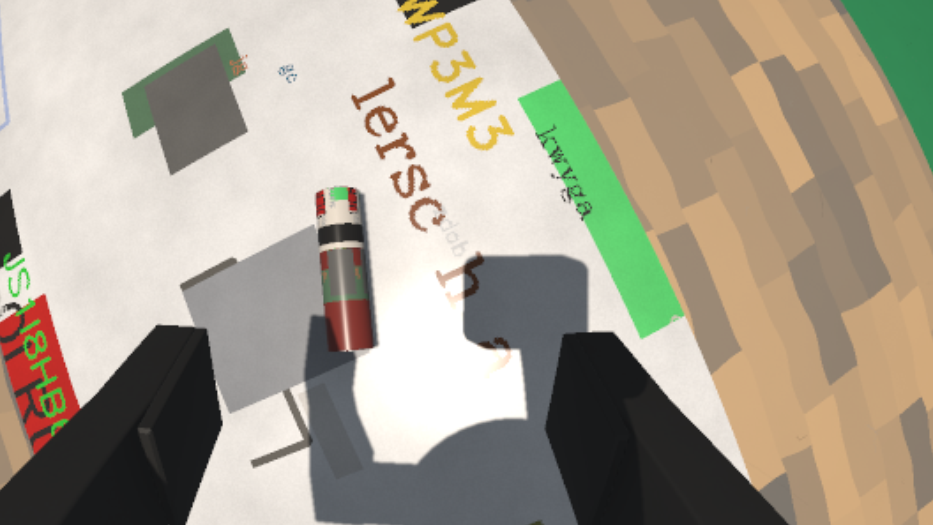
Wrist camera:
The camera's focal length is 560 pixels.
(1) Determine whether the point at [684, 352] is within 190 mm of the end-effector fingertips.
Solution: Yes.
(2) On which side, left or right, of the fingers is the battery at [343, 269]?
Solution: Left.
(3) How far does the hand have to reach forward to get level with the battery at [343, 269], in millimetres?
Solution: 70 mm.
